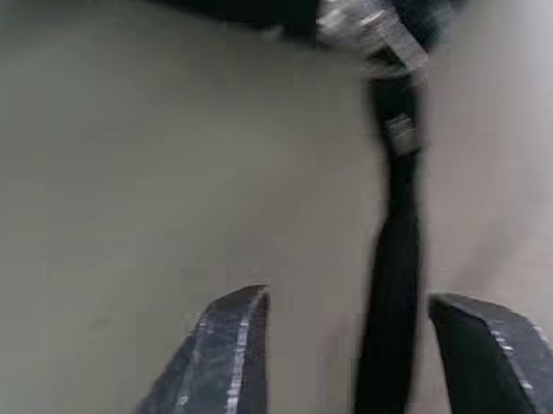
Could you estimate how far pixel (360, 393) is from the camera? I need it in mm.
The camera is 101 mm from pixel (360, 393).
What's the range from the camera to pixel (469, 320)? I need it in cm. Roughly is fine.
Close to 8 cm.
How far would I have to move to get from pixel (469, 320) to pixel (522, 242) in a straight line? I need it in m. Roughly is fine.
About 0.05 m apart.
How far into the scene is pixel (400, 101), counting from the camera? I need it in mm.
The depth is 99 mm.
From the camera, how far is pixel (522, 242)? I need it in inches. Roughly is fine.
I'd say 5 in.
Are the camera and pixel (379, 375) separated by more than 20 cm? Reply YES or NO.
NO
